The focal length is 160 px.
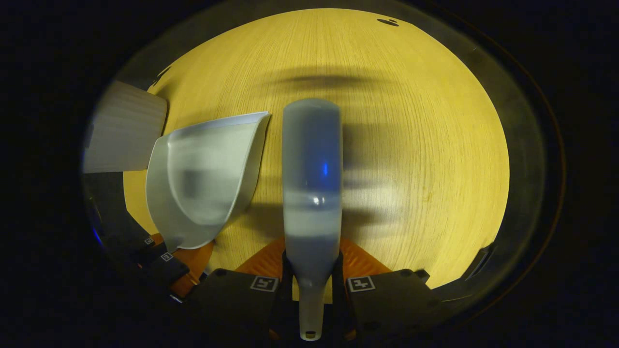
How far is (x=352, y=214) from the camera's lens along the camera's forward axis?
137 millimetres

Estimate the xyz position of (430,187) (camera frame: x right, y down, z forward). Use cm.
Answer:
(12.3, 1.2, 12.3)

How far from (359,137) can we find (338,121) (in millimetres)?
56

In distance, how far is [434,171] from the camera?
0.123 metres

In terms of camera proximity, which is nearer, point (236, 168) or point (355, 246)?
point (355, 246)

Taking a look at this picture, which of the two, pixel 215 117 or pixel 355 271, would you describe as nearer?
pixel 355 271

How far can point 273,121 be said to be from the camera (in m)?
0.149

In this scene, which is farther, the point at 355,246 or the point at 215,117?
the point at 215,117

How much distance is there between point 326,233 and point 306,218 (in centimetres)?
1.7

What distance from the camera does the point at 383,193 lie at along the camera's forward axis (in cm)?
13.2

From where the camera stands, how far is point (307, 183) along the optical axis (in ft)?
0.276

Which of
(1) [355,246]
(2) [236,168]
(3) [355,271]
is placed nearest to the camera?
(3) [355,271]

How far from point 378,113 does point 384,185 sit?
0.080m

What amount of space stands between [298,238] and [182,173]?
0.670 ft

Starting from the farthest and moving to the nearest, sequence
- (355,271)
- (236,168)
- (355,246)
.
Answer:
(236,168) → (355,246) → (355,271)

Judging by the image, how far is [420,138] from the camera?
0.409 feet

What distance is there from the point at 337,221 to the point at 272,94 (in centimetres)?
16.0

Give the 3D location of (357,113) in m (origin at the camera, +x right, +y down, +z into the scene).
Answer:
(0.046, -0.071, 0.135)

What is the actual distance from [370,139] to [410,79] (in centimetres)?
12.0

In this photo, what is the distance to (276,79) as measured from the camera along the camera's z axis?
0.483ft

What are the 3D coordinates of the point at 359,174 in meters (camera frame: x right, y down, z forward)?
(0.044, -0.004, 0.136)

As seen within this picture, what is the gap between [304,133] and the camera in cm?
8.2

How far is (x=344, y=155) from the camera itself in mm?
138
